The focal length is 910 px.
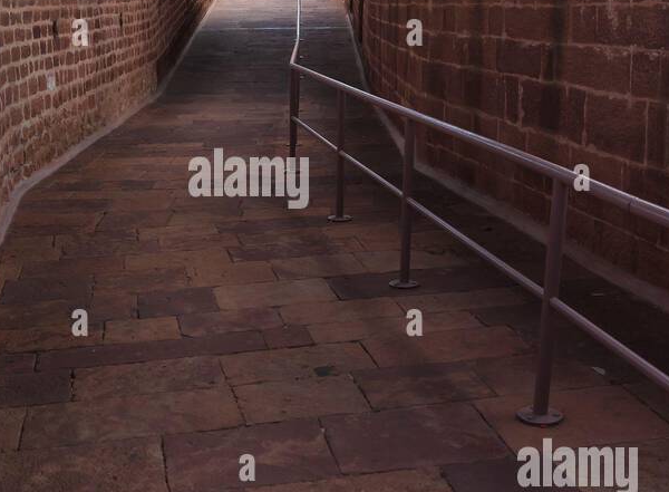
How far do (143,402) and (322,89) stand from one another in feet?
32.4

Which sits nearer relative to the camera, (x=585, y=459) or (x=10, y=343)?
(x=585, y=459)

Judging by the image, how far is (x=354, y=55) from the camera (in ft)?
47.6

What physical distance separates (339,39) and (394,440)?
13222mm

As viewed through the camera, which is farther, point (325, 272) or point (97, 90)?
point (97, 90)

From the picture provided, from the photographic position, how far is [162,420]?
3.40 m

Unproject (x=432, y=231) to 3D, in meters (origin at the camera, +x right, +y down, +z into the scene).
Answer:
(0.62, -0.09, 5.99)

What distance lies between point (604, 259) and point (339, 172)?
1.85 m

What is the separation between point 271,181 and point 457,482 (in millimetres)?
4736

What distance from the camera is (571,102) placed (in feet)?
17.7

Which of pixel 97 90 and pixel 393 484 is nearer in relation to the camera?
pixel 393 484

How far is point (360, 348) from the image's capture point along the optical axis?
4.08 metres

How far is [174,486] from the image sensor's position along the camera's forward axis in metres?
2.95

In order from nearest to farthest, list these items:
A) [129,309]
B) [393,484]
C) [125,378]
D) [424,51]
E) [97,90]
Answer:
[393,484], [125,378], [129,309], [424,51], [97,90]

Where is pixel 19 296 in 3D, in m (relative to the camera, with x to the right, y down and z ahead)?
(-1.68, 0.27, 4.74)

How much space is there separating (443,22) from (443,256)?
264cm

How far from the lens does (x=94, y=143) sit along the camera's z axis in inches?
374

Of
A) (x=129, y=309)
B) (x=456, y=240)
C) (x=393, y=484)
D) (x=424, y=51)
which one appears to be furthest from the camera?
(x=424, y=51)

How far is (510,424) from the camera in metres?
3.39

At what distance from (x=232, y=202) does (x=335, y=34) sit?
10.2 meters

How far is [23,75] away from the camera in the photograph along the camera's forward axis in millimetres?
7125

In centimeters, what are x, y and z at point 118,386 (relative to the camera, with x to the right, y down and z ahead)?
(-88, 57, 368)

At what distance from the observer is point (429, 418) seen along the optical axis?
11.3 ft
